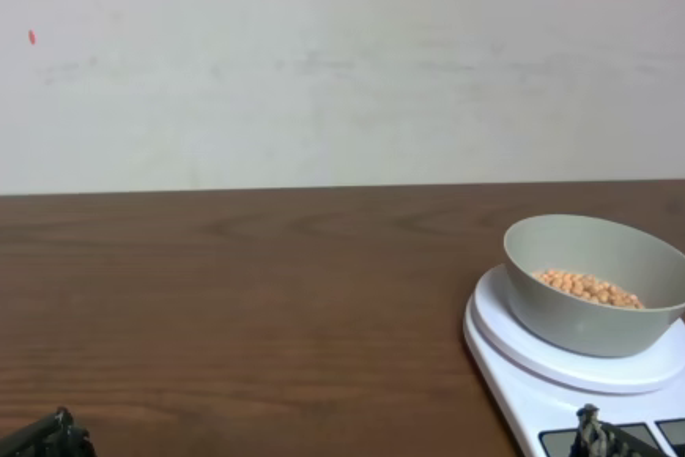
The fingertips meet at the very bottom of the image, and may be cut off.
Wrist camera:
* **gap fingertips the bowl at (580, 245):** 0.340 metres
* **the scale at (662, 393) side relative to gripper (left/right):** right
* **end effector advance needed to reach the scale:** 0.174 metres
